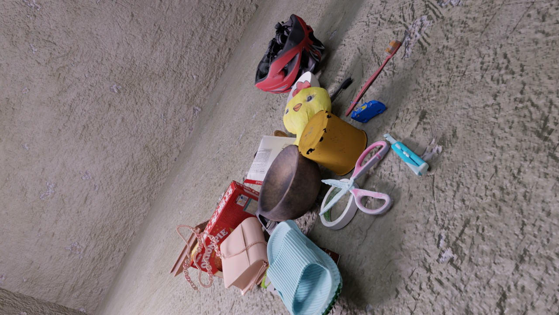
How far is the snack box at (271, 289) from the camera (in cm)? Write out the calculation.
Edge pixels: (263, 288), (333, 251)
Physical span ≈ 14.4 cm
Span in the image = √((333 − 263)² + (288 − 251)²) = 79 px
Focal length ≈ 400 px
Depth = focal length × physical span ÷ span in the image = 400 × 14.4 ÷ 79 = 72.9 cm
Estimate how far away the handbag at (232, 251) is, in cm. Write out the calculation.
Edge pixels: (183, 263), (268, 262)
Physical span ≈ 18.6 cm
Span in the image = √((268 − 183)² + (263 − 262)²) = 85 px
Depth = focal length × physical span ÷ span in the image = 400 × 18.6 ÷ 85 = 87.5 cm
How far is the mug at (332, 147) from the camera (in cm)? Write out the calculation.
Edge pixels: (305, 127), (359, 157)
Physical span ≈ 12.1 cm
Span in the image = √((359 − 305)² + (157 − 127)²) = 62 px
Depth = focal length × physical span ÷ span in the image = 400 × 12.1 ÷ 62 = 78.1 cm
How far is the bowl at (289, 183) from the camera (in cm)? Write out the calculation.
Edge pixels: (297, 147), (262, 216)
Physical span ≈ 16.1 cm
Span in the image = √((297 − 262)² + (216 − 147)²) = 77 px
Depth = focal length × physical span ÷ span in the image = 400 × 16.1 ÷ 77 = 83.6 cm
